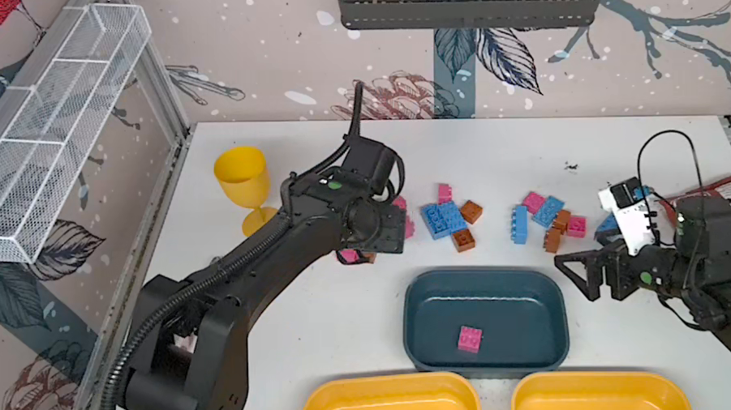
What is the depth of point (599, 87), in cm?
124.2
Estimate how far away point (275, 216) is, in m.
0.61
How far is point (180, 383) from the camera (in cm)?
48.5
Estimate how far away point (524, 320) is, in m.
0.95
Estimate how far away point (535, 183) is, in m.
1.15
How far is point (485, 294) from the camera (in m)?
0.98
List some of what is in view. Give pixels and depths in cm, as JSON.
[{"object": "large blue lego brick", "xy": [443, 219], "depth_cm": 107.2}, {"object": "blue lego brick right group", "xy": [551, 206], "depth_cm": 110.6}, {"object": "blue upright lego brick", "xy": [520, 223], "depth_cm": 106.2}]
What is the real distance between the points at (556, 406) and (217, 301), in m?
0.57
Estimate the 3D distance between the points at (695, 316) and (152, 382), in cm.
53.4
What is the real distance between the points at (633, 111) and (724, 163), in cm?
21.3
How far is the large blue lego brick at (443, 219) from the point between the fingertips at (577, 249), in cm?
29.6
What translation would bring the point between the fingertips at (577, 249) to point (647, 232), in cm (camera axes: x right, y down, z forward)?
6.5, -3.4, -9.6
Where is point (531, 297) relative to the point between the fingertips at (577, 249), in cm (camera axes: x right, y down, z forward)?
-4.4, 9.7, 13.2
